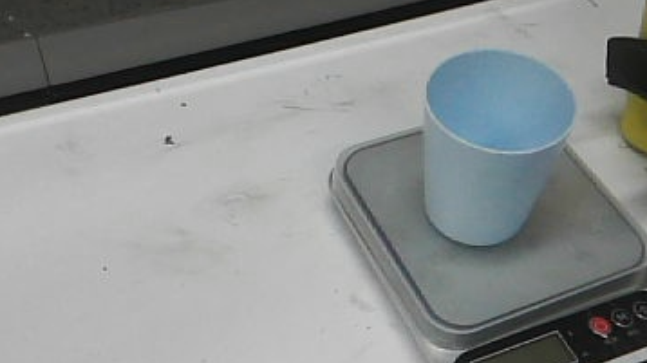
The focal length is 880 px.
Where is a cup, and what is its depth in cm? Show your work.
Pixel: (499, 109)
Edge pixels: (489, 244), (505, 52)
Apparent size = √((505 − 489)² + (244 − 52)²) = 193 px
Physical size ≈ 10.0 cm
Depth = focal length × physical size / apparent size = 880 × 10.0 / 193 = 45.6 cm
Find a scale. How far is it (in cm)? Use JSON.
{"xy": [559, 322], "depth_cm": 47.3}
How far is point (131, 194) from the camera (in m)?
0.540
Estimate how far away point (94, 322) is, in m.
0.479
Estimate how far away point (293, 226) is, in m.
0.533
